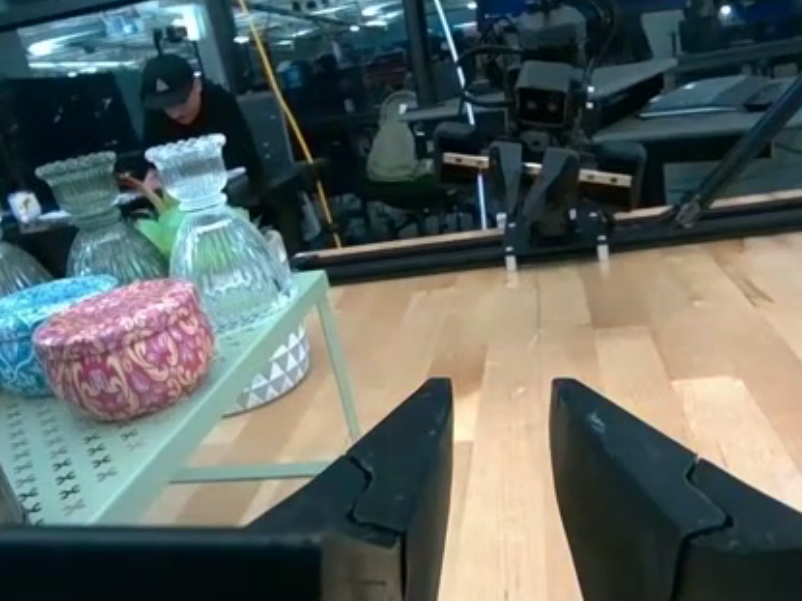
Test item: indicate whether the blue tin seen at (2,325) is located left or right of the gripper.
left

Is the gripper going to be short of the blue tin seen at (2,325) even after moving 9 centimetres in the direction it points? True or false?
true

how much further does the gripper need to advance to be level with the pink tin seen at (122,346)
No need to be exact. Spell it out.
eleven centimetres

